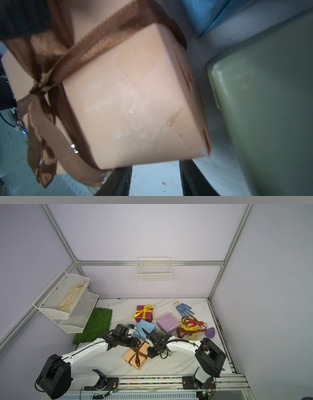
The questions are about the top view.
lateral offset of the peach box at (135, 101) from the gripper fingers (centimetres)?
left by 1 centimetre
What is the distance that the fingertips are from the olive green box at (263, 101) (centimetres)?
8 centimetres
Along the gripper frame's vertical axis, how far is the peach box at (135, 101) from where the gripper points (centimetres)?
up by 6 centimetres
